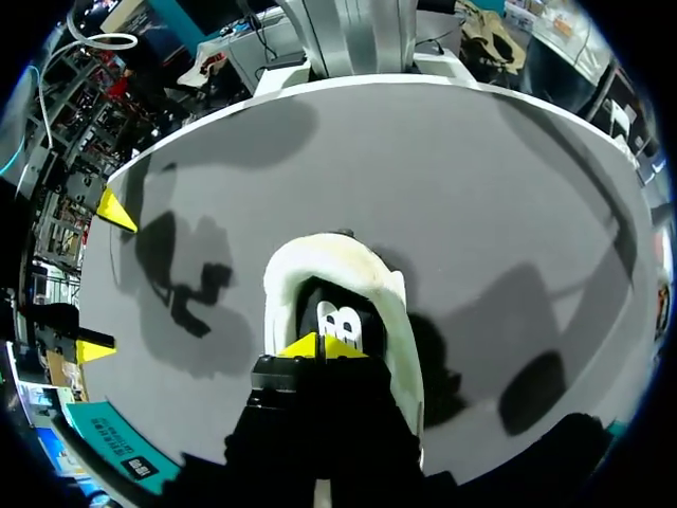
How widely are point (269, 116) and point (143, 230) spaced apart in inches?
11.20

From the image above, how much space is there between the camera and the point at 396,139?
0.732 ft

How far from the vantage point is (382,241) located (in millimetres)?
198

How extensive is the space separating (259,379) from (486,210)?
0.232 m

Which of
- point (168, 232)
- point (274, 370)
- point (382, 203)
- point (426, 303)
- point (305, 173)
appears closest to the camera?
point (274, 370)

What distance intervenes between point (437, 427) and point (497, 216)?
212mm

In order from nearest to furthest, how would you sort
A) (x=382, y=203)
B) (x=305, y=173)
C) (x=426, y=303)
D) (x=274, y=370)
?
(x=274, y=370) → (x=426, y=303) → (x=382, y=203) → (x=305, y=173)

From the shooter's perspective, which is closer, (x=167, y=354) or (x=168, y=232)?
(x=167, y=354)

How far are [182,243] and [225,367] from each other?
0.168 meters

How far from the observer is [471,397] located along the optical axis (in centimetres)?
14.3

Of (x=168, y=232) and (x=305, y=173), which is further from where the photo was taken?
(x=168, y=232)

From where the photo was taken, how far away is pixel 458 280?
174mm

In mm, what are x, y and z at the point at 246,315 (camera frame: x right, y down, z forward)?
(-84, 63, 208)

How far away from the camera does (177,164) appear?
0.306 m

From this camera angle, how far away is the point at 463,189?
0.632 ft

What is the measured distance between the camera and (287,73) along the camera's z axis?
2.167ft

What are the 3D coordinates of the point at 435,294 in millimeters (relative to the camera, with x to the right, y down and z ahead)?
(90, 36, 176)

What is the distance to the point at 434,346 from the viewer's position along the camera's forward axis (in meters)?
0.165

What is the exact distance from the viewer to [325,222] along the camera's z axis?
214 millimetres

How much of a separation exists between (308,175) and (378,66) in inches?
19.01

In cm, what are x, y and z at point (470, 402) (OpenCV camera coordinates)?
(12.8, 13.7, 14.2)

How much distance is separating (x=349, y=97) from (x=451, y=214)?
21.0 centimetres

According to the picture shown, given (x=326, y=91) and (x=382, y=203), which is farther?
(x=326, y=91)
